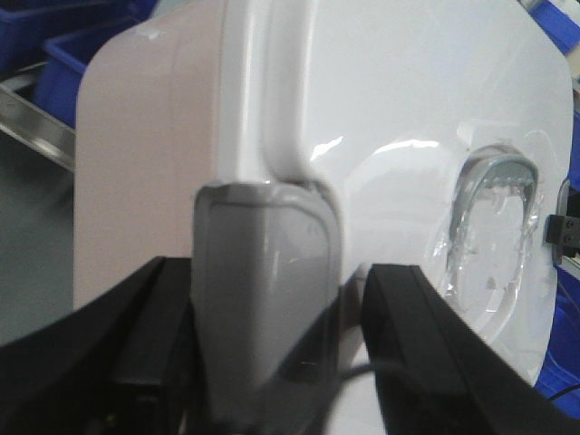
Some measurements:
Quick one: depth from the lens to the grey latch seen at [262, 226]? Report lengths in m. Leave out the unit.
0.091
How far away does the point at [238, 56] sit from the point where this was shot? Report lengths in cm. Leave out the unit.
10.7
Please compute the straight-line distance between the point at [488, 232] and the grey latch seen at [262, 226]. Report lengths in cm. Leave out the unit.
13.2
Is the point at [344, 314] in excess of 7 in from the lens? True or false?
false
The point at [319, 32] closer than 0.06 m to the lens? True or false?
false
